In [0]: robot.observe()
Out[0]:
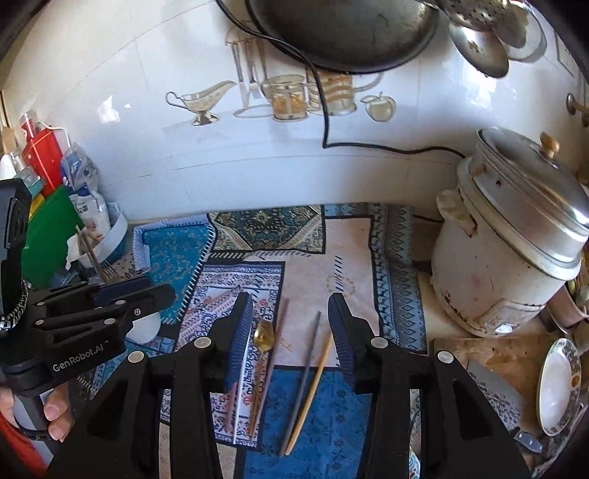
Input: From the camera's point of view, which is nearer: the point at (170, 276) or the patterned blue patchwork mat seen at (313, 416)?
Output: The patterned blue patchwork mat seen at (313, 416)
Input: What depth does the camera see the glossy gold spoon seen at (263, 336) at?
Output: 320 mm
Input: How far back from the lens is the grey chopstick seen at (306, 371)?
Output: 286 mm
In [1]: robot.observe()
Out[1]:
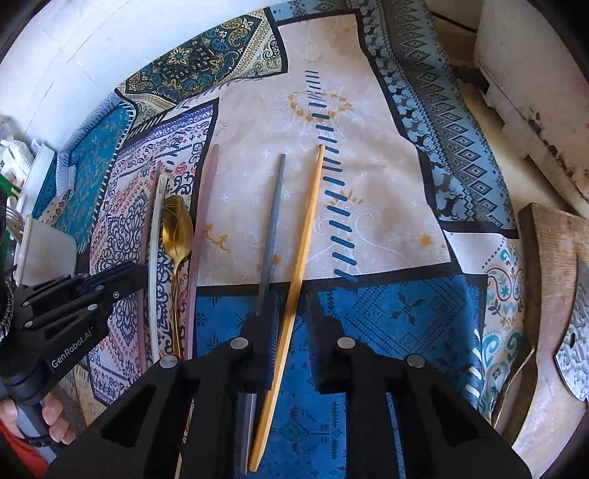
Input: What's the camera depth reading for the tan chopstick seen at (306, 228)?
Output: 136 mm
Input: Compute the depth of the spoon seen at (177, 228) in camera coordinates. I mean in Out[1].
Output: 146 mm
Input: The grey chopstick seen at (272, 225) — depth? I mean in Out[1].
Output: 144 mm
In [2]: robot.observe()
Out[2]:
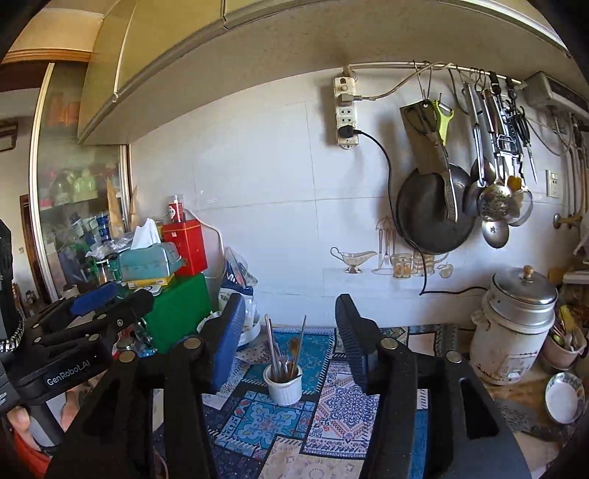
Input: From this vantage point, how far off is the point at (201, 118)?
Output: 676 mm
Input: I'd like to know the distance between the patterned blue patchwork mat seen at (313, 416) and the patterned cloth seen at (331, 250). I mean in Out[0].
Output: 299 mm
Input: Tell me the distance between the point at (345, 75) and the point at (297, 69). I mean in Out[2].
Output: 134 mm
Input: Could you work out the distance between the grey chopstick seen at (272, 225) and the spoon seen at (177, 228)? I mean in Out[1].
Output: 68 mm
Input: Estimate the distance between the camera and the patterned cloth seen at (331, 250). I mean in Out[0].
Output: 437 mm
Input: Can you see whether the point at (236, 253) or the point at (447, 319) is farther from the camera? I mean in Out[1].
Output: The point at (236, 253)
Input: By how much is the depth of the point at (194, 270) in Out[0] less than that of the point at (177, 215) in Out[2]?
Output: 295 mm
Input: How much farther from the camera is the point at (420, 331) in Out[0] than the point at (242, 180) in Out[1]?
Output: 140 mm
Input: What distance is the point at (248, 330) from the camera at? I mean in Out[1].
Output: 89 mm
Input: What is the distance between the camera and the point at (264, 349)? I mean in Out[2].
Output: 689 mm
